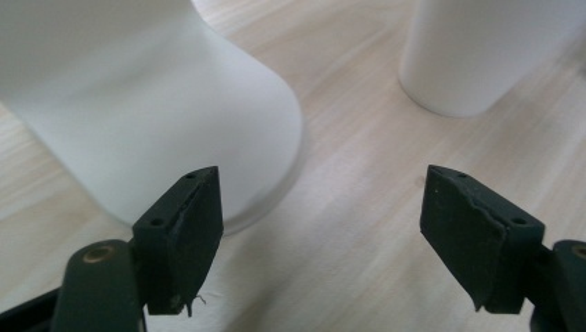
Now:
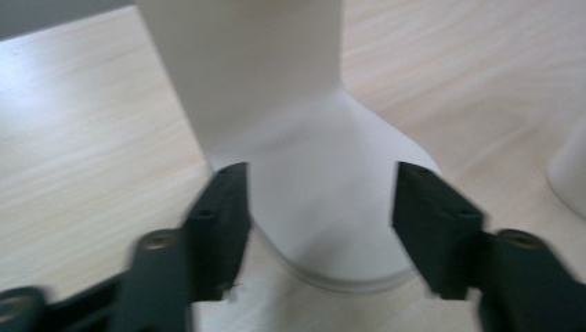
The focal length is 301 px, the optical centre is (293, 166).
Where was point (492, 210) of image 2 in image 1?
[346, 112]
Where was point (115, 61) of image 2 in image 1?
out of view
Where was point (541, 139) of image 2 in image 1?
[396, 41]
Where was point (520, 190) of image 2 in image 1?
[373, 90]
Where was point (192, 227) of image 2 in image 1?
on the gripper
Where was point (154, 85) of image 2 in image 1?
out of view
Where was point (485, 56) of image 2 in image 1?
out of view
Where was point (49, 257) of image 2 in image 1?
out of view
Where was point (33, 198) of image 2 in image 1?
out of view
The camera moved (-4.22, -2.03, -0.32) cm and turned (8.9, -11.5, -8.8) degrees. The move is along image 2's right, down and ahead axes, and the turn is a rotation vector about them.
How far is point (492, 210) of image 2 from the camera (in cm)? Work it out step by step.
Same point in image 1: (346, 112)
Lens distortion: small
With the camera's turn undone = (346, 112) rotated by (-8.9, 11.5, 8.8) degrees = (415, 171)
Parallax in x = 415 - 492 = -77 px
Pixels from centre = 415 - 293 = 122 px
Depth = (focal length × move right - pixels from centre × move ahead) / parallax = (301 × (-4.22) - 122 × (-0.32)) / (-77) = (-1270.22 - (-39.04)) / (-77) = -1231.18 / (-77) = 16.0 cm
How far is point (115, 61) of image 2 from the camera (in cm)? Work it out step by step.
Same point in image 1: out of view, so can't triangulate
Depth ≈ 28.0 cm
